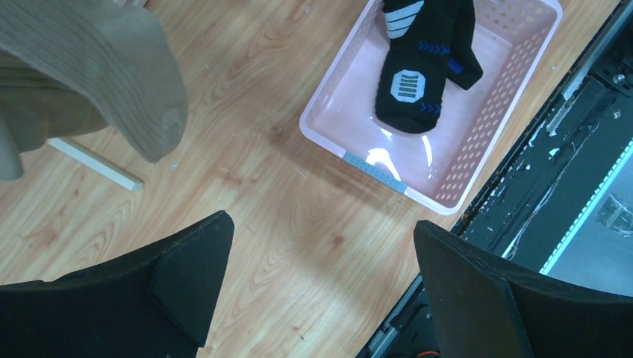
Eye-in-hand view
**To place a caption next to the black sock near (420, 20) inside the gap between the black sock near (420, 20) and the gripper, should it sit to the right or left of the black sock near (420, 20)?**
Left.

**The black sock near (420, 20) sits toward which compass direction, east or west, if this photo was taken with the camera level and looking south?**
West.

